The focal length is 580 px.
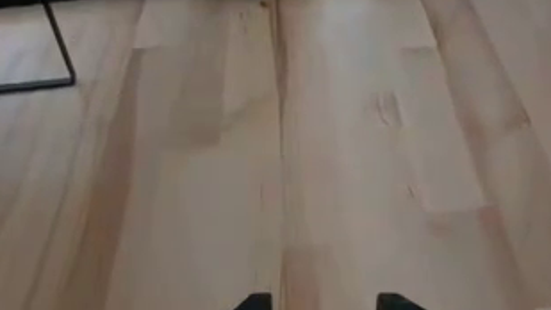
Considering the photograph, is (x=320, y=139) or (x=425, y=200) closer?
(x=425, y=200)

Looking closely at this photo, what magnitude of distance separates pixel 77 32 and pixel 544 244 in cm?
47.4

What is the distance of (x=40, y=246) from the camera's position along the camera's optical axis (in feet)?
1.266

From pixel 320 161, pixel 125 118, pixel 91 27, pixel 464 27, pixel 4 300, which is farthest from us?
pixel 91 27

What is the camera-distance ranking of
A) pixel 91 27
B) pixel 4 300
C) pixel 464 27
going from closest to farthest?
pixel 4 300 < pixel 464 27 < pixel 91 27

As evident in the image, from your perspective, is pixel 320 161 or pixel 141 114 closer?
pixel 320 161

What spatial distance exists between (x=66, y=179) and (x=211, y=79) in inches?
5.96

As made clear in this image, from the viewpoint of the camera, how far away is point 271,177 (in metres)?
0.411

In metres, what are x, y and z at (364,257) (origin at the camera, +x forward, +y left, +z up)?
(0.350, -0.055, -0.063)

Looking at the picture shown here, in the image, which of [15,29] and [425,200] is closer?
[425,200]

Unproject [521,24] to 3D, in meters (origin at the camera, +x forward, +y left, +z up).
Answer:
(0.523, -0.217, 0.114)

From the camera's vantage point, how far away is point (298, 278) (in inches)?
13.50

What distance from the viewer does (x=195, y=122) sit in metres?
0.469

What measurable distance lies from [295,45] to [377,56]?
7.6 cm

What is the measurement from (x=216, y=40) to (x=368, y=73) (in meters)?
0.153

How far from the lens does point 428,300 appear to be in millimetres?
322

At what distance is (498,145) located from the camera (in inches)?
16.19

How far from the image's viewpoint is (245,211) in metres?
0.390

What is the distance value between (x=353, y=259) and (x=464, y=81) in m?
0.200

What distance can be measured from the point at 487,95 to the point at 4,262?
37.2 cm

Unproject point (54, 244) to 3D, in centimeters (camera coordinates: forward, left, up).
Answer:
(38.6, 14.9, -6.1)

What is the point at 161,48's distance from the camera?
556 millimetres

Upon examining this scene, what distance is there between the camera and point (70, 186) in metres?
0.428
